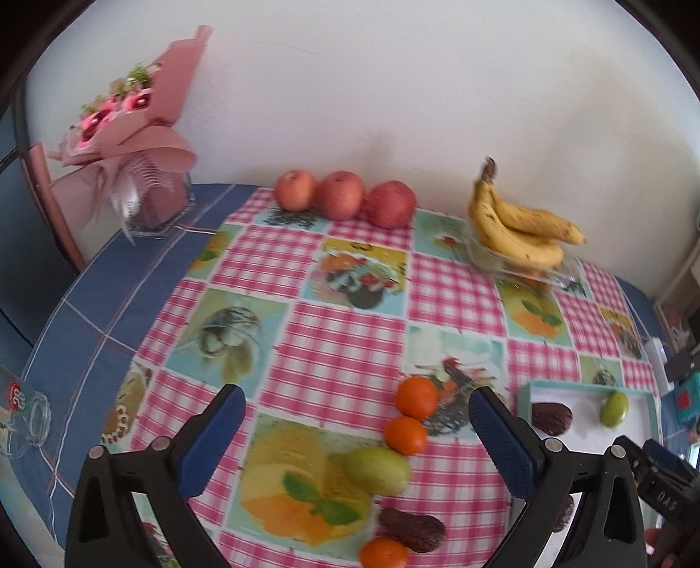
Ranking the point at (414,483) and the dark brown fruit @ (411,529) by distance from the camera, which comes out farther? Answer in a sentence.
Answer:
For the point at (414,483) versus the dark brown fruit @ (411,529), the deeper object is the point at (414,483).
Ranking the checked tablecloth @ (341,332) and the green fruit @ (379,470) by distance from the camera, which comes out farther? Answer in a sentence.
Answer:
For the checked tablecloth @ (341,332) versus the green fruit @ (379,470), the deeper object is the checked tablecloth.
Ranking the point at (341,137) and the point at (529,329) by distance from the camera, which comes out farther? Answer in a sentence.
Answer:
For the point at (341,137) versus the point at (529,329), the deeper object is the point at (341,137).
Ranking the point at (373,457) and the point at (468,232) by distance from the camera, which comes out farther? Answer in a sentence.
Answer:
For the point at (373,457) versus the point at (468,232), the deeper object is the point at (468,232).
What's the straight distance from the point at (529,329) over to the checked tablecloth @ (341,332)? Answer in a sentence.
Answer:
In the real scene, the point at (529,329) and the checked tablecloth @ (341,332) are separated by 23.4 centimeters, point to point.
